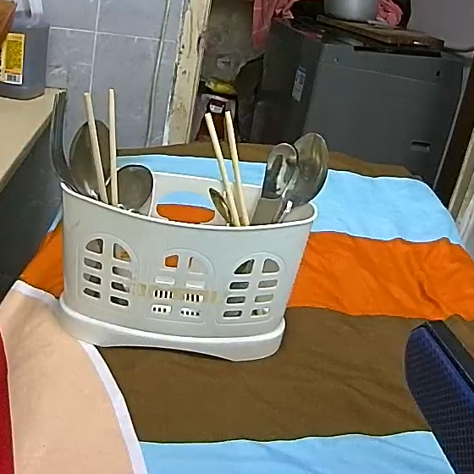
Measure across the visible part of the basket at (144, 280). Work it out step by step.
Physical size ≈ 17.5 cm
Edge pixels: (63, 251), (295, 276)
Size in the image = √((295 - 63)² + (276 - 251)²) = 233 px
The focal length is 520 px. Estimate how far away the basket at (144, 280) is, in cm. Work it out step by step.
Distance = focal length · physical size / size in the image = 520 · 17.5 / 233 = 39.1 cm
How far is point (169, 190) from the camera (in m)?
0.61
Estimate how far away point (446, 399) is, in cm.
8.7
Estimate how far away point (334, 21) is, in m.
1.61
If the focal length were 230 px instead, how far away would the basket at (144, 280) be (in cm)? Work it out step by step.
Distance = focal length · physical size / size in the image = 230 · 17.5 / 233 = 17.3 cm
